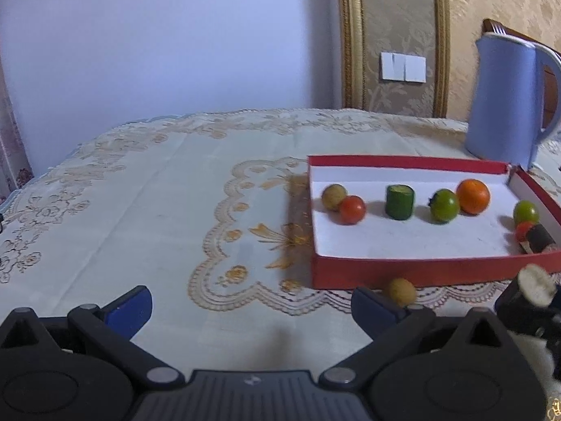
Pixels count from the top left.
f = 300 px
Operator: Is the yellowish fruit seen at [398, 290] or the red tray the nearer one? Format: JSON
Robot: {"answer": "yellowish fruit"}
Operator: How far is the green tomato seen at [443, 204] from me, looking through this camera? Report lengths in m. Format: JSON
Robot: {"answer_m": 0.260}
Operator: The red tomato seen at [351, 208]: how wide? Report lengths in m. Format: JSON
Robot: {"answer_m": 0.026}
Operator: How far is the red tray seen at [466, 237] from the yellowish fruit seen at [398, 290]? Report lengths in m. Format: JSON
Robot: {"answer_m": 0.136}
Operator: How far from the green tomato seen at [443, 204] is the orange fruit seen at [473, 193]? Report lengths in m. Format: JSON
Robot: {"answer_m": 0.052}
